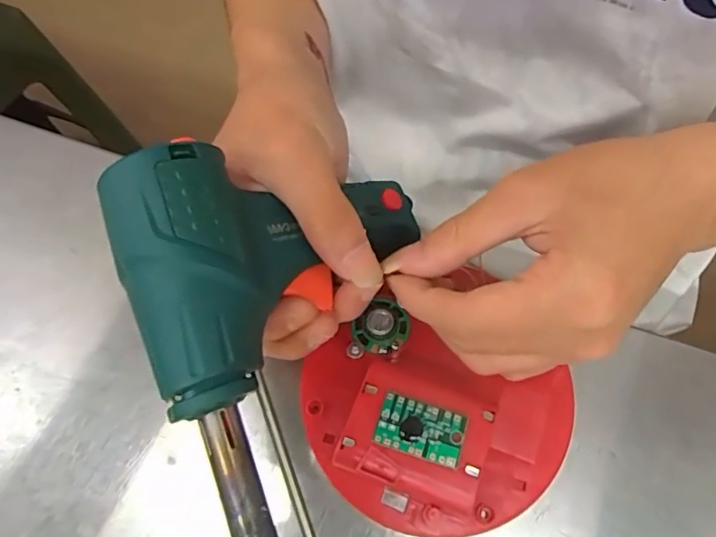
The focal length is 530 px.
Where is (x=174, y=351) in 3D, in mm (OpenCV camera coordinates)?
(-55, 24, 170)

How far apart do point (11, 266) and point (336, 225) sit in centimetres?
19.9

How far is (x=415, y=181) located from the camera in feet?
1.25

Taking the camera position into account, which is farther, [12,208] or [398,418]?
[12,208]

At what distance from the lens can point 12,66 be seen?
78.9 cm

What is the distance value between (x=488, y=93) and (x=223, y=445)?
0.25 m

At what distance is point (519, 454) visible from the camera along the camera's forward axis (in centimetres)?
23.6

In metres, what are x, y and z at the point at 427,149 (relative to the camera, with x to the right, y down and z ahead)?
(0.052, -0.088, 0.377)

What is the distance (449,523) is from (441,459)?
2.7 centimetres

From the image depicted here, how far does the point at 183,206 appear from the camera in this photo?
178 millimetres

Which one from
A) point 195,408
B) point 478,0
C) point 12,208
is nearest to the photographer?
point 195,408

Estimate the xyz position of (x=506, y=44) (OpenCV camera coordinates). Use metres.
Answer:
(0.087, -0.130, 0.292)

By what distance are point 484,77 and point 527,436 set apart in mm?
209

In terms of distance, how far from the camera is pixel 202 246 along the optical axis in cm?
17.6

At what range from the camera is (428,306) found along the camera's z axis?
0.20 meters

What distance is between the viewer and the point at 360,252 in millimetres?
212

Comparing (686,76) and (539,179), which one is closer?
(539,179)

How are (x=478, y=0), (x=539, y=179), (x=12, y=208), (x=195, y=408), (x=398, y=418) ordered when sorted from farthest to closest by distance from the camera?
(x=12, y=208) > (x=478, y=0) > (x=398, y=418) > (x=539, y=179) > (x=195, y=408)

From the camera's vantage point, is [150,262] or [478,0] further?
[478,0]

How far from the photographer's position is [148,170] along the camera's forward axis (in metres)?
0.18

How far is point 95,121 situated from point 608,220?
955 mm

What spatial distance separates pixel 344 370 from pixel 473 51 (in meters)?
0.20

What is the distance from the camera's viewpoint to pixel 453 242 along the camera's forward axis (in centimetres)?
20.7
